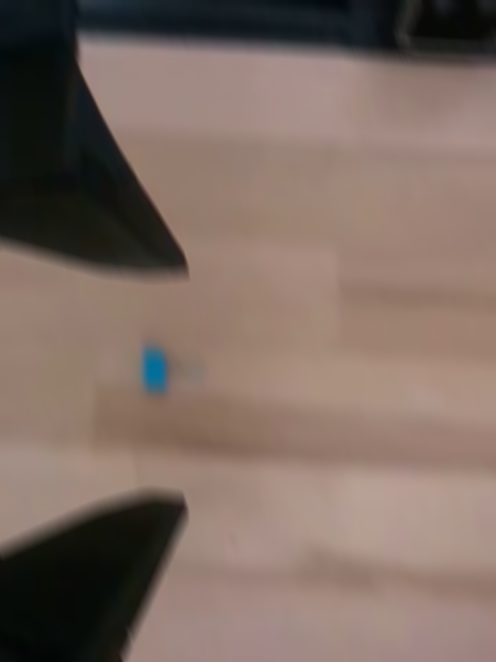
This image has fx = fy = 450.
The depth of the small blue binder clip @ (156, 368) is 0.188 metres.
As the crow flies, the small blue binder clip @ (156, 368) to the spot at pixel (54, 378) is 0.045 metres.
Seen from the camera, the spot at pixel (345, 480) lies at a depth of 0.185 metres.
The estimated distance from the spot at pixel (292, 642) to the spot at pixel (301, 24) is 0.273 metres.
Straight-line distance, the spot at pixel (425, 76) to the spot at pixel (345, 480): 0.187 metres.
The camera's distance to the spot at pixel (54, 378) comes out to 0.191 metres.
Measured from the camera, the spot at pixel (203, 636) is 0.177 metres away.
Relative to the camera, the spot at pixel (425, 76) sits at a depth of 0.208 metres.
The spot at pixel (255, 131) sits 0.205 metres from the camera.
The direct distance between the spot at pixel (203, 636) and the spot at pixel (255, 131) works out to 0.218 metres.
